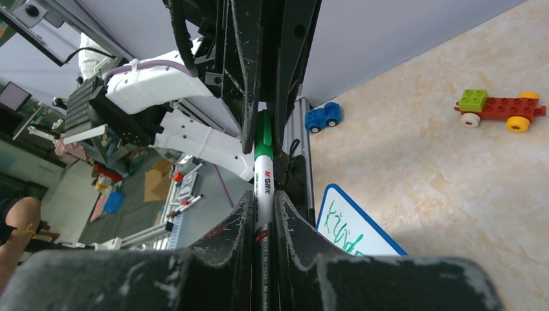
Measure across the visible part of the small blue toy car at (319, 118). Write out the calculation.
Physical size: about 9.3 cm
Opposite edges: (305, 123), (340, 111)
Size in pixels = sqrt((340 - 305)^2 + (123 - 111)^2) = 37 px
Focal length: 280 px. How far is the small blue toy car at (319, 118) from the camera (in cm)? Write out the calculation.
Depth = focal length * physical size / size in pixels = 280 * 9.3 / 37 = 70.4 cm
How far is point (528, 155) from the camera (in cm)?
41.2
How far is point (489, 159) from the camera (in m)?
0.441
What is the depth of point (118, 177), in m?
3.707
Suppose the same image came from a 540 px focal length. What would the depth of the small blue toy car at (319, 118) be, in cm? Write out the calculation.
Depth = focal length * physical size / size in pixels = 540 * 9.3 / 37 = 135.7 cm
